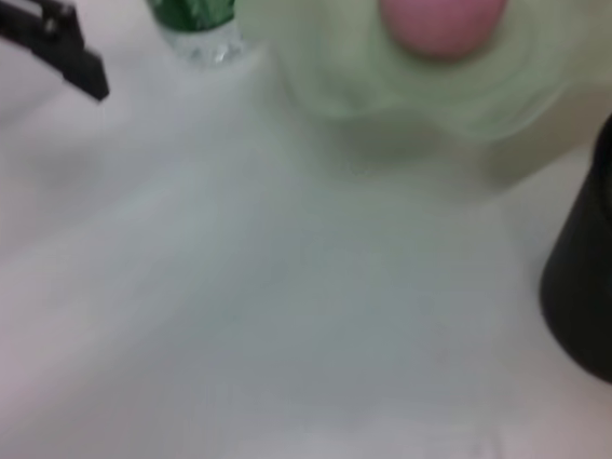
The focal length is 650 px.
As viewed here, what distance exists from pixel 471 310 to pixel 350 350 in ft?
0.188

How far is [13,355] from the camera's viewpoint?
31.5 centimetres

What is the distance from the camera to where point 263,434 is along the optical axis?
0.280 metres

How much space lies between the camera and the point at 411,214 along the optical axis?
32.1cm

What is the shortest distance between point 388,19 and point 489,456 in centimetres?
22.0

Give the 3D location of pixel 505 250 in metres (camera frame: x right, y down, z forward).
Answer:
(0.094, 0.010, 0.305)

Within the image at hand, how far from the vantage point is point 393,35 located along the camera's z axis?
1.170ft

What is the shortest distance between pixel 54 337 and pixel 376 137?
0.618 feet

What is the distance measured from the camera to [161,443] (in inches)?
11.22

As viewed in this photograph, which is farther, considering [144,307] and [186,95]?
[186,95]

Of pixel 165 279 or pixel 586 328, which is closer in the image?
pixel 586 328

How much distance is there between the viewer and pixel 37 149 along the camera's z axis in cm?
37.3

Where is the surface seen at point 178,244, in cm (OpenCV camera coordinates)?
(-6.4, 0.8, 33.1)

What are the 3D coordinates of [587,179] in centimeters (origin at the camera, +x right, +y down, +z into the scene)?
(9.0, -1.6, 20.9)

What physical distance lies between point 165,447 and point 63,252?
118mm

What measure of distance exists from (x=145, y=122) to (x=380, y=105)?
132 millimetres

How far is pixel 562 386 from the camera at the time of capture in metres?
0.273

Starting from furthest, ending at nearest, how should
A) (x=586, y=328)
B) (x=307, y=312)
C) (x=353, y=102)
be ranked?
1. (x=353, y=102)
2. (x=307, y=312)
3. (x=586, y=328)

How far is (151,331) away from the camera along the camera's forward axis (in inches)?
12.24

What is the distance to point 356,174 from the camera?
13.26 inches

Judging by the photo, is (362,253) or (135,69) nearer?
(362,253)

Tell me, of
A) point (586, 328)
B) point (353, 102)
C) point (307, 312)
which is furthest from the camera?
point (353, 102)

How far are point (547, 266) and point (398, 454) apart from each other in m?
0.102
